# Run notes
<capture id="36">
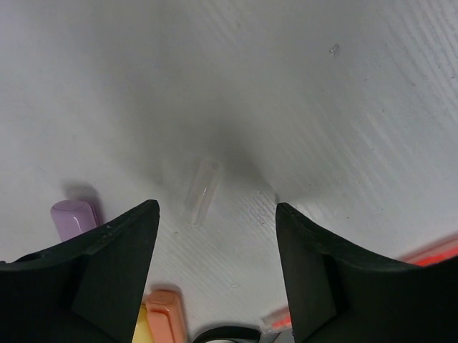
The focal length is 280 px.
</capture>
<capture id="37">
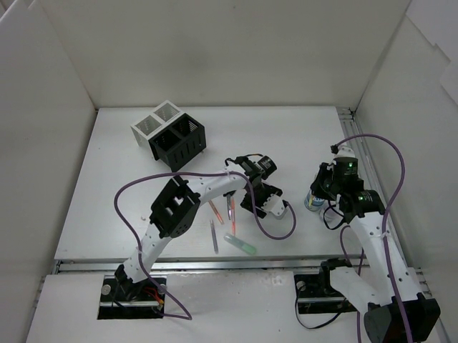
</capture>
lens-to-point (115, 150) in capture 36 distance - 0.153 m
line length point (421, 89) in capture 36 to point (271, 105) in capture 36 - 0.064 m
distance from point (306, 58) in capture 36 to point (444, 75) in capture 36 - 0.057 m
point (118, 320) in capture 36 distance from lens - 0.097 m
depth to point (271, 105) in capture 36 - 0.130 m
